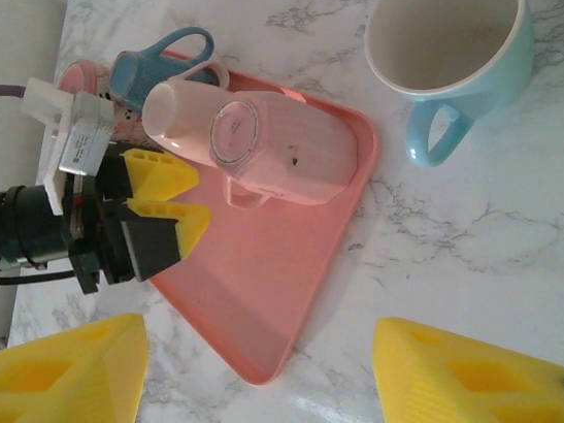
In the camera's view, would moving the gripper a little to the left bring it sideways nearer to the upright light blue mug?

no

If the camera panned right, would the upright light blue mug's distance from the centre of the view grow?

no

